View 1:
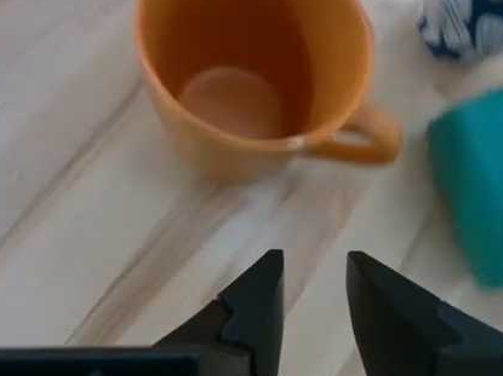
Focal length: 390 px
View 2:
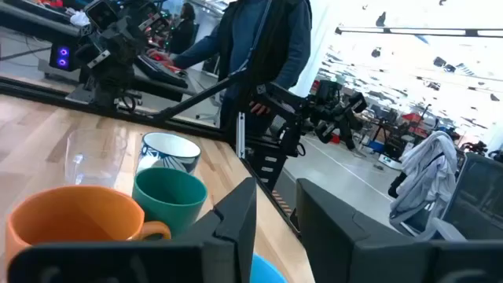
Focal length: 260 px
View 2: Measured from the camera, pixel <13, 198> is 0.262 m away.
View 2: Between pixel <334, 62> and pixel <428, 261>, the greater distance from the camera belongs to pixel <334, 62>.
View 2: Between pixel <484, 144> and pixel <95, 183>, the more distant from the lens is pixel <484, 144>.
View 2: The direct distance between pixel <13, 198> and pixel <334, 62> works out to 4.254 m.
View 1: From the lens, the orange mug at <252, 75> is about 0.231 m away.
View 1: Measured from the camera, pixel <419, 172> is 0.249 m away.
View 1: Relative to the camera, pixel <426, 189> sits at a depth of 0.248 m.
